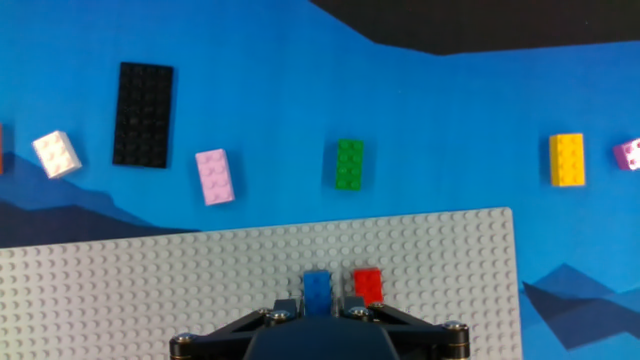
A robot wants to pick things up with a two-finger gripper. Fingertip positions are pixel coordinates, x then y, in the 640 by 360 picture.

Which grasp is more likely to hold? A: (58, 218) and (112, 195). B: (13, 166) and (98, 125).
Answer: B

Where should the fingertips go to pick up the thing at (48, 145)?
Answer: [[30, 169], [90, 142]]

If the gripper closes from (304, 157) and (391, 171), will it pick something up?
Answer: Yes

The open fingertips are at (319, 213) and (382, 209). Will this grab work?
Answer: No

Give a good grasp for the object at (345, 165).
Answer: [[319, 164], [378, 166]]

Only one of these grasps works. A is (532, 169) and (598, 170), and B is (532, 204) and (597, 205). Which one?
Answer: A

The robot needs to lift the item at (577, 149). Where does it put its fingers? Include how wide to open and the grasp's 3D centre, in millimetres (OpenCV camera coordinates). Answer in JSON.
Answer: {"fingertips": [[535, 162], [595, 158]], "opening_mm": 39, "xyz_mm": [153, -16, 287]}

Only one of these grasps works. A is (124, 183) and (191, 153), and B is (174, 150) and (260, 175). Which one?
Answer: B

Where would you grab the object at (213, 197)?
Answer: [[185, 183], [248, 170]]

